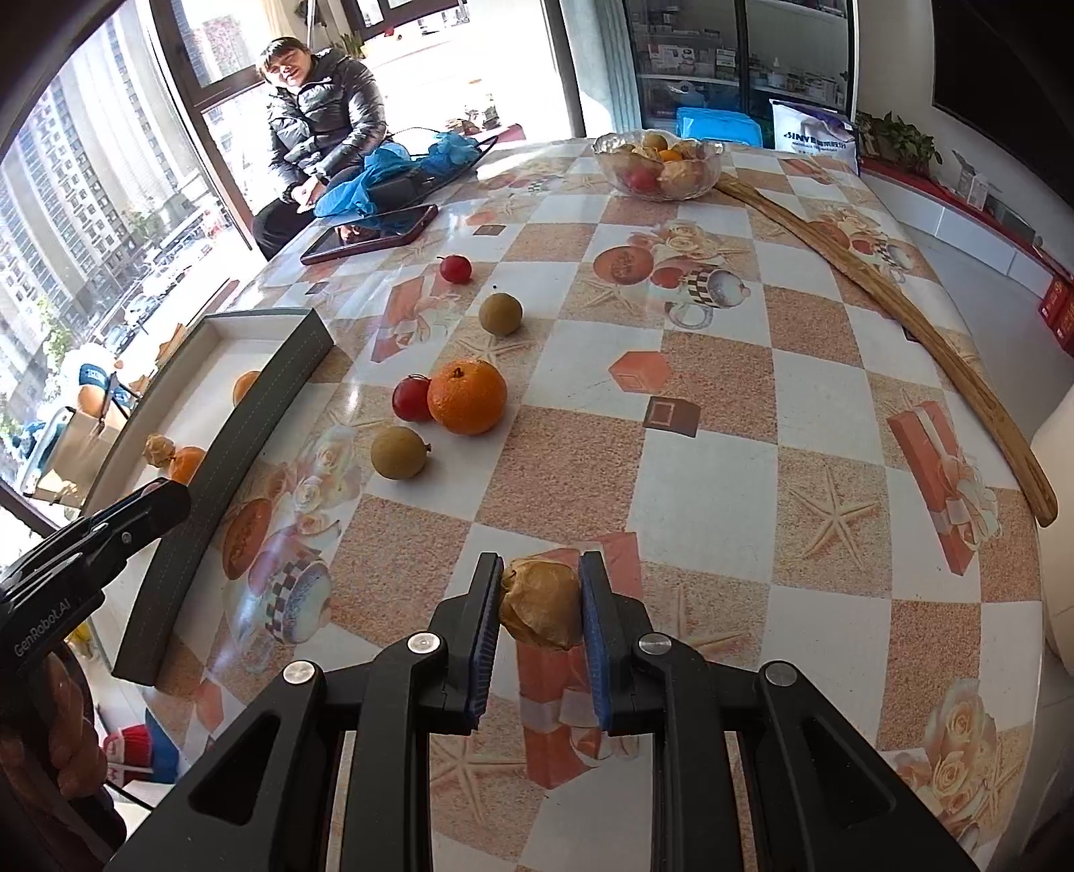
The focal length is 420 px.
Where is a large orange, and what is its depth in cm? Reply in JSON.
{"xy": [468, 392], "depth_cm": 18.1}
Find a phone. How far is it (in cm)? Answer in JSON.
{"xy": [393, 228], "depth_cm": 36.0}
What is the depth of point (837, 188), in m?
0.301
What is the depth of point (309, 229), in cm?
44.1
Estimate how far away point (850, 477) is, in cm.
15.3
